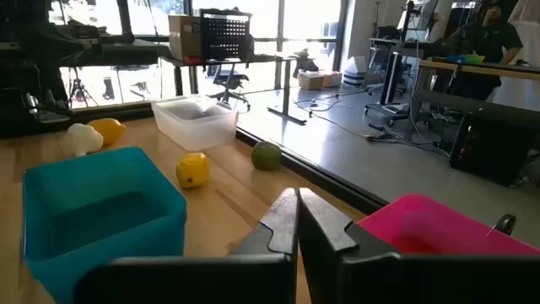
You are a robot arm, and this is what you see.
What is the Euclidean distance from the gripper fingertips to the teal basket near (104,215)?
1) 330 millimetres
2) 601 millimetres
1
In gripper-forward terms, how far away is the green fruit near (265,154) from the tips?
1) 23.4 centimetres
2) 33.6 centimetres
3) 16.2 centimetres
2
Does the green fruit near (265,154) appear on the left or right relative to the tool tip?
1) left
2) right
1
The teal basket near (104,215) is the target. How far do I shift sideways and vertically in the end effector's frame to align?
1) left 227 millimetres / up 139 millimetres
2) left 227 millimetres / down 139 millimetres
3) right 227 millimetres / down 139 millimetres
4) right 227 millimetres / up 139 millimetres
2
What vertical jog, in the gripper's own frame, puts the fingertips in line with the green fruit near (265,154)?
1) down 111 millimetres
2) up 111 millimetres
1
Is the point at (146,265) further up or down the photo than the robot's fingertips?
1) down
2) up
1
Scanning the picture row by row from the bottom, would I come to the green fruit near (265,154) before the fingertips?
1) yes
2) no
2
